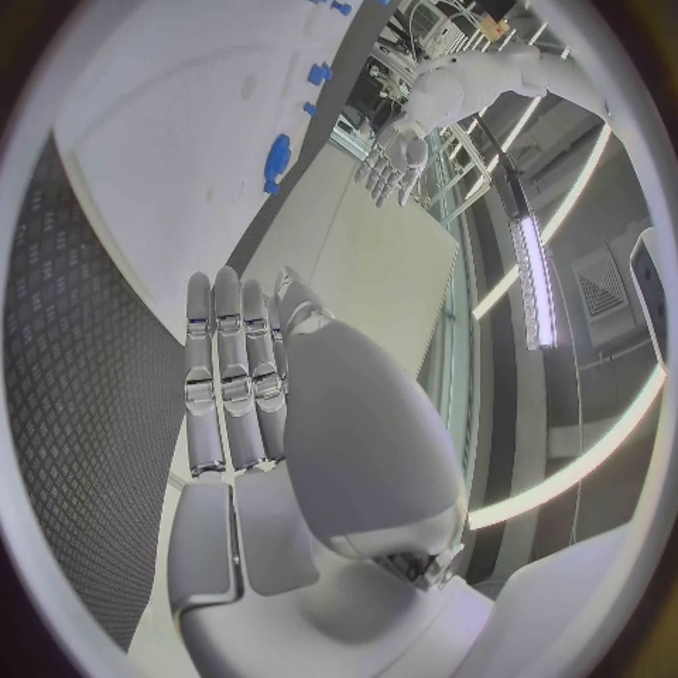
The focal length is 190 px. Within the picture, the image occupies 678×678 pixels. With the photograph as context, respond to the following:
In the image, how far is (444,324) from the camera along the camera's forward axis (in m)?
2.123

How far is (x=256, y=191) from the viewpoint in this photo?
0.242 metres

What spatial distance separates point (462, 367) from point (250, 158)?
2.310 m

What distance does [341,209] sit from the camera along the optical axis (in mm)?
1055

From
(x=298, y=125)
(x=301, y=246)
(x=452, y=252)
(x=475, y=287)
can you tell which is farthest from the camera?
(x=475, y=287)

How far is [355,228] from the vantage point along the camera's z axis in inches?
42.78

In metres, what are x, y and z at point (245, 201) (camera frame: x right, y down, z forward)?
(-0.121, -0.152, 0.222)

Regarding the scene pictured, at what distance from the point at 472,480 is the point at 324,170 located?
2229mm

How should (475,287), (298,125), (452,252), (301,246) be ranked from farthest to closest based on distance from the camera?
(475,287), (452,252), (301,246), (298,125)

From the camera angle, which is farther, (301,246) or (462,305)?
(462,305)

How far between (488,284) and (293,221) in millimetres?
2298

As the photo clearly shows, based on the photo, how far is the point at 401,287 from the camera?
1.199 m

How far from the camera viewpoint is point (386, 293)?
117.3 cm

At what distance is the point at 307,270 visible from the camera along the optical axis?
3.381 ft

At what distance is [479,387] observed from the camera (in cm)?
152.6

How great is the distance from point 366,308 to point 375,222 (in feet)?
1.481

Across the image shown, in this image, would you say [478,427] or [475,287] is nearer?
[478,427]

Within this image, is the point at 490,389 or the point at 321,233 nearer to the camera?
the point at 321,233

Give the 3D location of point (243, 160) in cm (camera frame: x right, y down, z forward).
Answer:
(-9.9, -15.9, 16.4)

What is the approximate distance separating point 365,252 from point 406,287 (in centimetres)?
34.1

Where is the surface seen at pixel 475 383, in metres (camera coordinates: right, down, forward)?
(1.445, 0.365, 1.597)

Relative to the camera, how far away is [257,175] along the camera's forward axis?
22.0 centimetres

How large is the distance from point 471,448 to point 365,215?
1.821 metres
